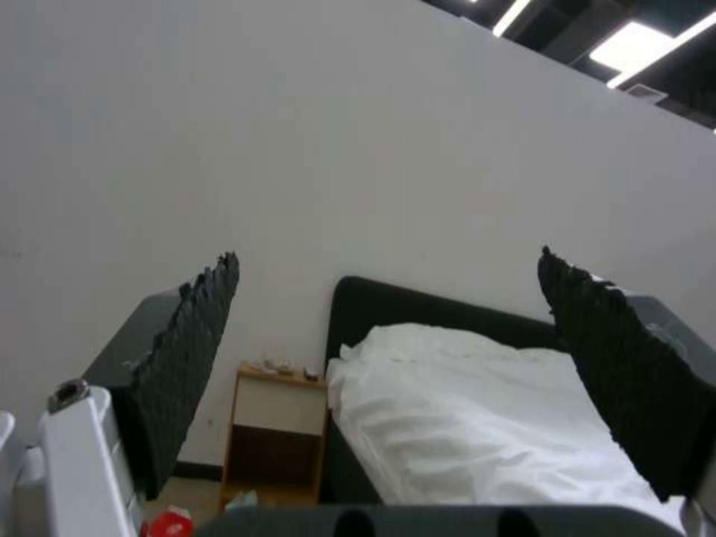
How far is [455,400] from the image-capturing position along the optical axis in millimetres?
806

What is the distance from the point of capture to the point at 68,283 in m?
1.616

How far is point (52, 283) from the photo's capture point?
160.0 cm

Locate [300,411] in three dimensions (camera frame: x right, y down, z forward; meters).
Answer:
(-0.245, 0.456, 1.529)

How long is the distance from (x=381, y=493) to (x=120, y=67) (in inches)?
71.45

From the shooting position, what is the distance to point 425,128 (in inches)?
82.36

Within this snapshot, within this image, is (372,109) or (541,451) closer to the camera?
(541,451)

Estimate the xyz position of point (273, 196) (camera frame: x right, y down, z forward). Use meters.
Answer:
(-0.437, -0.270, 1.854)

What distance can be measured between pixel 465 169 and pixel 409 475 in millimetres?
1696

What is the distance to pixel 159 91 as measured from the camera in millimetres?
1735

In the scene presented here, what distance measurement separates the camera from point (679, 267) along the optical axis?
2.586 meters

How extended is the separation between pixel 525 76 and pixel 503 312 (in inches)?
45.10

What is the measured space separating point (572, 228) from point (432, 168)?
1026 mm

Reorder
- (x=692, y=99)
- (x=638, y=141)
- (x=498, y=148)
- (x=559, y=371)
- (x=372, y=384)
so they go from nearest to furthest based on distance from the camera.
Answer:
(x=372, y=384)
(x=559, y=371)
(x=498, y=148)
(x=638, y=141)
(x=692, y=99)

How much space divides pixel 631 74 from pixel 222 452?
550.5 cm

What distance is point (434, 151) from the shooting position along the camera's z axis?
82.79 inches

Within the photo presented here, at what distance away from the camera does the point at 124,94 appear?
1.699m

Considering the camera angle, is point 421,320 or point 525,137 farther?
point 525,137

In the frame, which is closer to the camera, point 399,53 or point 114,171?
point 114,171

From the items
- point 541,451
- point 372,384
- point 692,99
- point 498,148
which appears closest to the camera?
point 541,451

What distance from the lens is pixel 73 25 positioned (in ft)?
5.436

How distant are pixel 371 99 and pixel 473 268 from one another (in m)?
0.935

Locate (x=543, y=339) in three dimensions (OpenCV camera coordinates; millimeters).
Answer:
(1098, 325, 2157)
